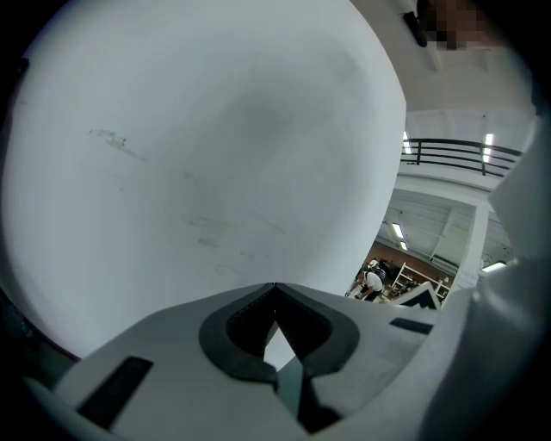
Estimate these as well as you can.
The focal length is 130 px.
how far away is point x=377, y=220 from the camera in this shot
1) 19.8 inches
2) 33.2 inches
1
